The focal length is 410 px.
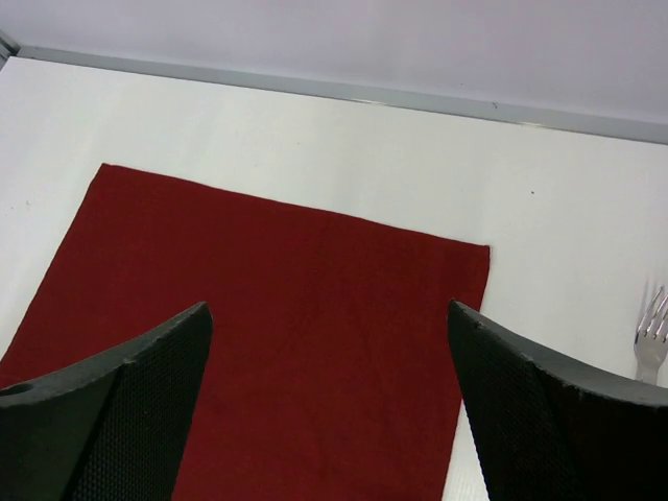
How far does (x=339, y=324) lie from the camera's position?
0.405m

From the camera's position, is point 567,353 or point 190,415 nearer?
point 190,415

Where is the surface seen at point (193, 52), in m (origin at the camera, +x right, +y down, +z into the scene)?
(-0.187, -0.269, 0.547)

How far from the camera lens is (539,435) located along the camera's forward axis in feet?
0.271

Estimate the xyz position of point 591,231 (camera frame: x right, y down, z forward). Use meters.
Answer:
(0.248, -0.020, 0.387)

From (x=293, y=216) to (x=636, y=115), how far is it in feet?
1.233

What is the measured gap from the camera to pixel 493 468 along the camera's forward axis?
10.6 centimetres

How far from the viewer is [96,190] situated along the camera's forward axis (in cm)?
52.7

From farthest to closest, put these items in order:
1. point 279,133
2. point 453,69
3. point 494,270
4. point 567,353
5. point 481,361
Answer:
point 279,133, point 453,69, point 494,270, point 567,353, point 481,361

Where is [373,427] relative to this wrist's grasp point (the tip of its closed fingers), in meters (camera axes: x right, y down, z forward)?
(0.039, 0.138, 0.219)

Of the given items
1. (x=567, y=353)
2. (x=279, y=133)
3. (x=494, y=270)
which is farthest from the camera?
(x=279, y=133)

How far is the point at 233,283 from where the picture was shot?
0.442 m

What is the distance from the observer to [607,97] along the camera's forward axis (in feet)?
1.350

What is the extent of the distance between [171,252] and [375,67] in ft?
1.047

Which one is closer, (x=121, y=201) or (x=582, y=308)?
(x=582, y=308)

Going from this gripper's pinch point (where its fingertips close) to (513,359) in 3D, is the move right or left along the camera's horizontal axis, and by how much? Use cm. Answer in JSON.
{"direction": "right", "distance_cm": 4.4}

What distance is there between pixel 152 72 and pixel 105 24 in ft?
0.256

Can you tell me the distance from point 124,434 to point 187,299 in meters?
0.378

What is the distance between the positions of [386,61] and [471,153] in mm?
142

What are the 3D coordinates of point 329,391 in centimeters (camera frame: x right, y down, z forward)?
(-0.3, 13.3, 38.6)

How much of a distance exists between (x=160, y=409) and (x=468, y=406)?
89 mm

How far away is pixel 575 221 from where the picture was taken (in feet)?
1.290

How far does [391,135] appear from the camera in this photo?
467 millimetres

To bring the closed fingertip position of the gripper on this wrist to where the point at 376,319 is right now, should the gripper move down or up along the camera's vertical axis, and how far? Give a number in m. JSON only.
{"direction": "down", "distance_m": 0.046}

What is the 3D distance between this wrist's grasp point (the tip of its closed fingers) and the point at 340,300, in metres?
0.265

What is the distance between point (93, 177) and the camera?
0.537 metres

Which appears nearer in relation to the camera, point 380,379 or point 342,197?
point 380,379
